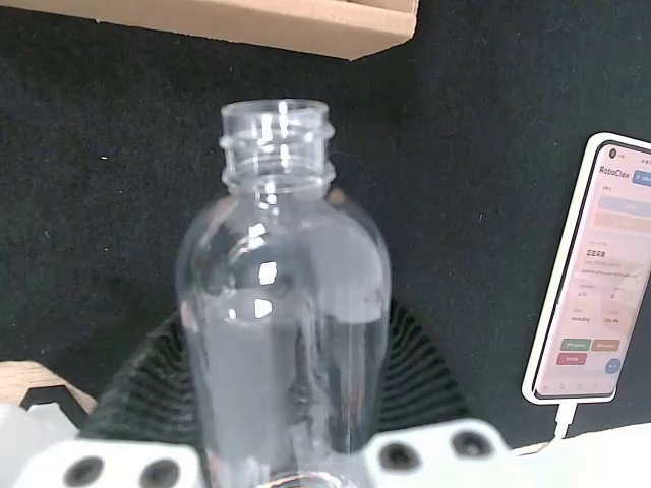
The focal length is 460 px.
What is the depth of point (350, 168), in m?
0.213
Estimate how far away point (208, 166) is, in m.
0.195
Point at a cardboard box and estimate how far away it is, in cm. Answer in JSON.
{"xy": [347, 29], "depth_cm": 14.4}
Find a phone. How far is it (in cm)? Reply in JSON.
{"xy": [602, 266], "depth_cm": 26.9}
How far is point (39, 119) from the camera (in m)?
0.174
